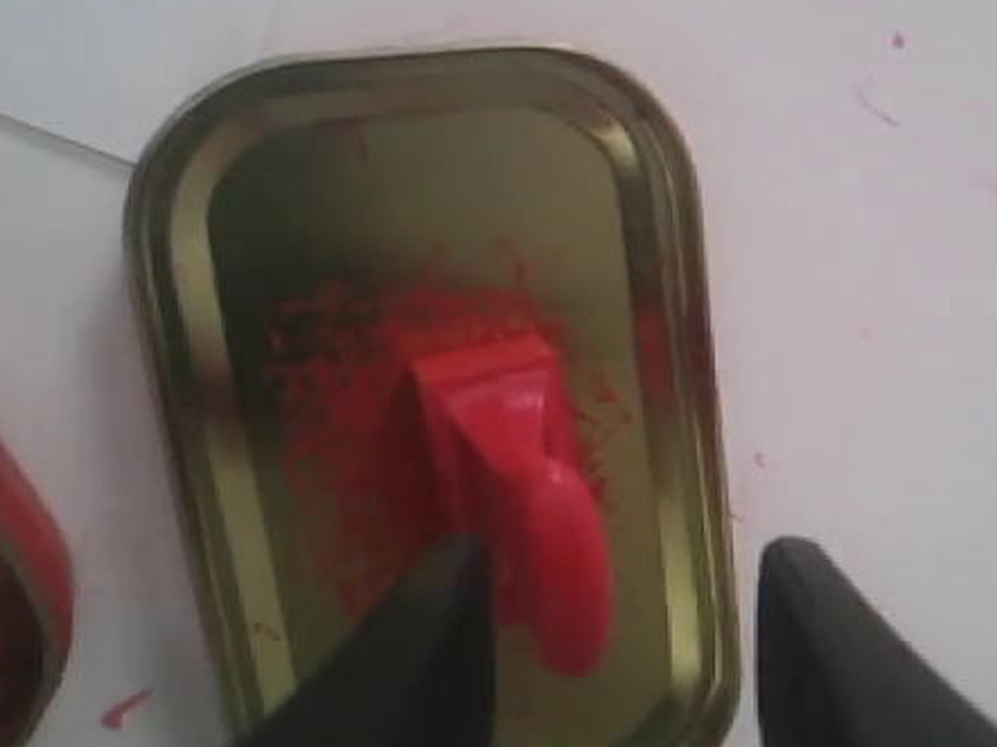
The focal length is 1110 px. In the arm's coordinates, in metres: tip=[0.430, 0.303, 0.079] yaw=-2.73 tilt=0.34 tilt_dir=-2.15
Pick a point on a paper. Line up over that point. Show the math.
Paper: at (71, 7)
Spot straight below the gripper: (489, 482)
Error right in the image ≈ -0.061 m
Error up in the image ≈ 0.075 m
Image right, in the arm's axes = (cos(yaw), sin(yaw)) = (cos(-2.73), sin(-2.73)) = (-0.916, -0.400)
Image up, in the arm's axes = (-sin(yaw), cos(yaw)) = (0.400, -0.916)
Move = error right × image right + error up × image up = -0.061 × (-0.916, -0.400) + 0.075 × (0.400, -0.916) = (0.086, -0.044) m
New position = tip + move = (0.430, 0.303) + (0.086, -0.044) = (0.516, 0.259) m
Length of the move = √(0.086² + (-0.044)²) = 0.097 m
Lined up already (within 0.02 m)? 0.097 ≥ 0.02, so no
